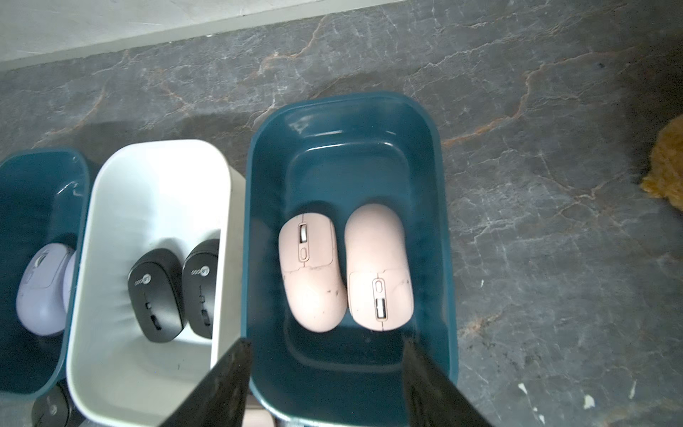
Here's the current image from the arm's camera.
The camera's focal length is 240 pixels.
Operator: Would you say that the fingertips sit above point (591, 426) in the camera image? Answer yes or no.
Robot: Yes
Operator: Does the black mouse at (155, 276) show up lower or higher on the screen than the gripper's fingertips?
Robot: Higher
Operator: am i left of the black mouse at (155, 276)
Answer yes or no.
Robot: No
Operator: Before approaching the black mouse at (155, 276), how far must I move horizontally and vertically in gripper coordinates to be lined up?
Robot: Left 19.0 cm and down 8.5 cm
